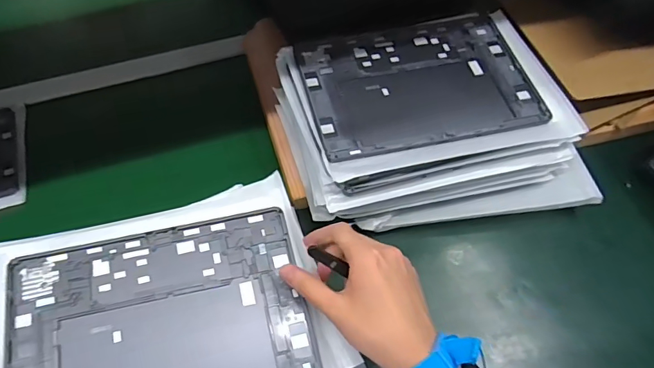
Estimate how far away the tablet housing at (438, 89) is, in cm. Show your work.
Edges: (309, 113), (525, 73)
True size ≈ 25.4 cm
Size in pixels = √((525 - 309)² + (113 - 73)²) = 220 px
Focal length ≈ 440 px
Distance = focal length · true size / size in pixels = 440 · 25.4 / 220 = 50.8 cm
